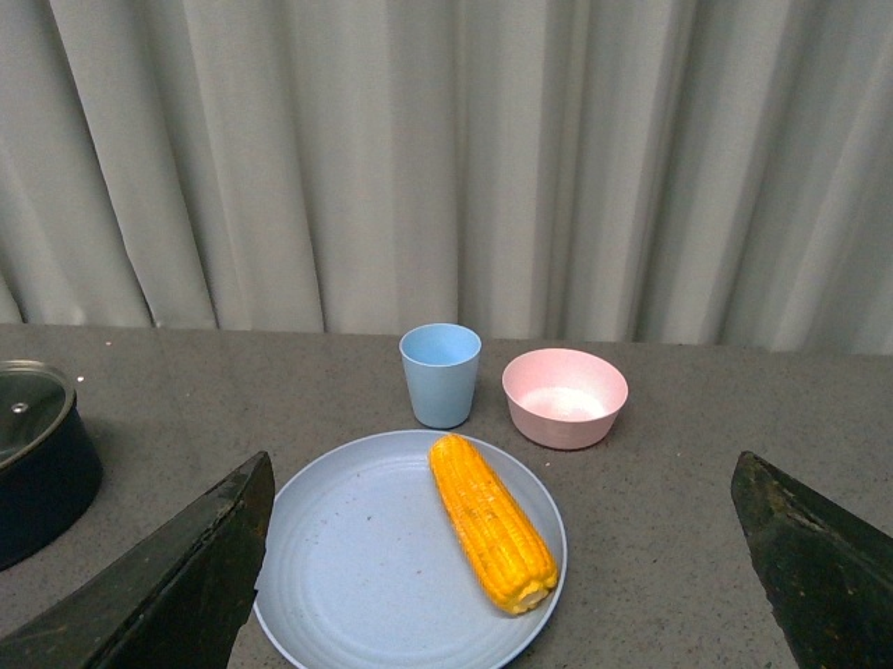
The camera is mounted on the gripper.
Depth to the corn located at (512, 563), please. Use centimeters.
36
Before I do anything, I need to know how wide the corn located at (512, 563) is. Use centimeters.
5
